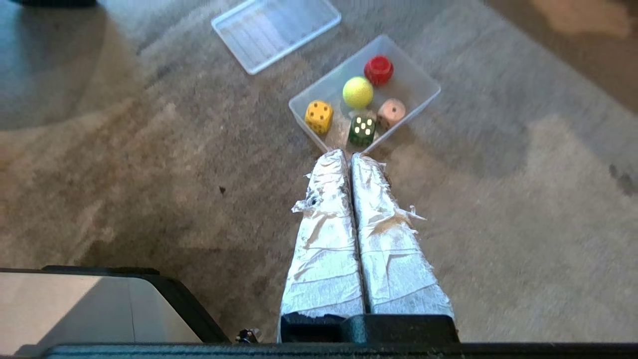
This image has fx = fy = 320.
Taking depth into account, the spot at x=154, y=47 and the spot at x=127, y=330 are 67 cm apart.
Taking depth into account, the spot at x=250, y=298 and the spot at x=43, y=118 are 63 cm apart.
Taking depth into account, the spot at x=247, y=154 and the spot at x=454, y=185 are 45 cm apart.
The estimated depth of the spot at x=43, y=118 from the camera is 72 cm.
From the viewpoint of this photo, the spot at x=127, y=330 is 37 cm away.
